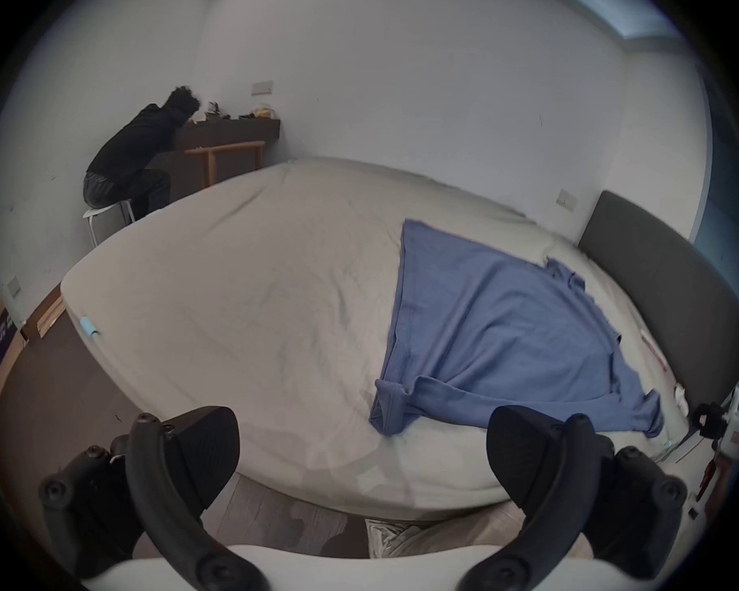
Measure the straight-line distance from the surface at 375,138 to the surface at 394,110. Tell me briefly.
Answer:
Approximately 8.4 inches.
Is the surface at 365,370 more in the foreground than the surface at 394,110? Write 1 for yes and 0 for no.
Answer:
1
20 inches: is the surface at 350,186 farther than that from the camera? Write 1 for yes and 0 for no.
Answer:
1
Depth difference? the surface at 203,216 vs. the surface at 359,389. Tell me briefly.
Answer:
I'd say 8.1 inches.
